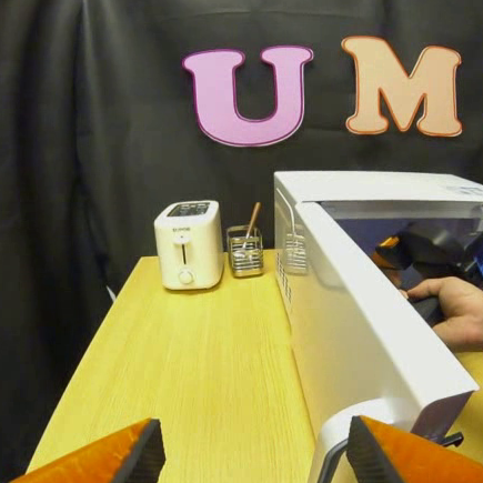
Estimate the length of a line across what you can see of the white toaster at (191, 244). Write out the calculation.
Real size ~ 13.5 cm
Edge pixels: (156, 249), (222, 241)
Apparent size = sqrt((222 - 156)**2 + (249 - 241)**2) = 66 px
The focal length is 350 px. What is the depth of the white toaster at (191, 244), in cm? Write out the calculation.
Depth = focal length * real size / apparent size = 350 * 13.5 / 66 = 71.6 cm
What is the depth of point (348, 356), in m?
0.239
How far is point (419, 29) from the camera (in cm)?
65.7
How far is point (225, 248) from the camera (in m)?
0.839
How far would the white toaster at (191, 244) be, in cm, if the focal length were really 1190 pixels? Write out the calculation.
Depth = focal length * real size / apparent size = 1190 * 13.5 / 66 = 243.4 cm
